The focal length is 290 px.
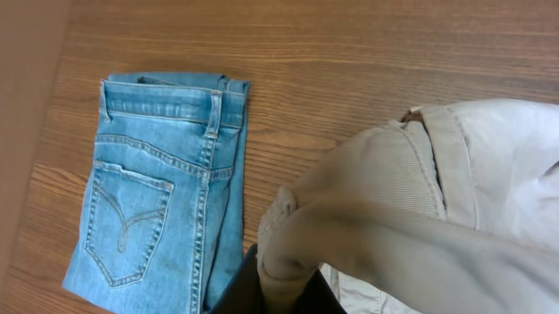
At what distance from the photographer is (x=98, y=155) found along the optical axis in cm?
38.5

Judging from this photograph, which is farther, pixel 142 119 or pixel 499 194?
pixel 142 119

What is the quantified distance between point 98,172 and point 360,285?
35.0 centimetres

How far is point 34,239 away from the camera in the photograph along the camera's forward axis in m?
0.46

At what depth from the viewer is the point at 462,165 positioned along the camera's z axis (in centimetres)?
27.5

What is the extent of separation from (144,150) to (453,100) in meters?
0.34

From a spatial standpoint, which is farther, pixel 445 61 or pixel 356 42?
pixel 356 42

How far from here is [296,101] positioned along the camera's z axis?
33.8cm

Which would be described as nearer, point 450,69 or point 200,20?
point 450,69

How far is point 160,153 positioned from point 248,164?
0.10 m

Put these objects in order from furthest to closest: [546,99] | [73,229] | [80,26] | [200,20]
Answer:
[80,26] > [73,229] > [200,20] > [546,99]

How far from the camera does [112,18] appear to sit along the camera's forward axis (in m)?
0.45

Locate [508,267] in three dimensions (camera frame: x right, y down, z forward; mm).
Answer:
(207, 100, 259)

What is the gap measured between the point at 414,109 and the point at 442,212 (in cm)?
10.4

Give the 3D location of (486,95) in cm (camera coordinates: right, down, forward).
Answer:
(20.0, -6.0, 27.8)

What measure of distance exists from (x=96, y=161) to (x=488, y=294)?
0.47 metres

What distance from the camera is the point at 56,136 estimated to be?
462 mm

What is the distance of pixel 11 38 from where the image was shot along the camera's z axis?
524 mm

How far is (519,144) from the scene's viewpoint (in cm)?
26.7

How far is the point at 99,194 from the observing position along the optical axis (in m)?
0.38

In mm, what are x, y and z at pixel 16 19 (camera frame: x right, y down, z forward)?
(-476, -250, 524)

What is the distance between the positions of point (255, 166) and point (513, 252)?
265 millimetres

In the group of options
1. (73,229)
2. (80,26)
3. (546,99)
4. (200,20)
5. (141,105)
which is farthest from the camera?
(80,26)
